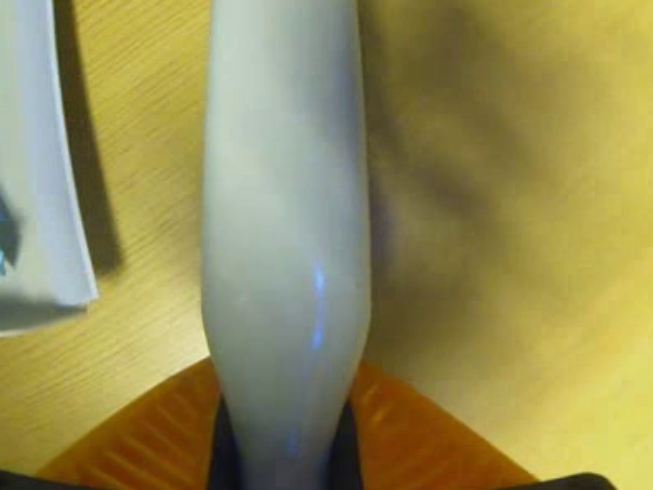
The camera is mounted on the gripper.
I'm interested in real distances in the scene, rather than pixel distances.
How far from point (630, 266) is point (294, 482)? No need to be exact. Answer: Roughly 18 centimeters
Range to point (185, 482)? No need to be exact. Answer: Roughly 9 centimeters
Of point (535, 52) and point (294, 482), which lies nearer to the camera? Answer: Point (294, 482)
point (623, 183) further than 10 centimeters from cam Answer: Yep
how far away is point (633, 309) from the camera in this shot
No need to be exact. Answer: Roughly 22 centimeters
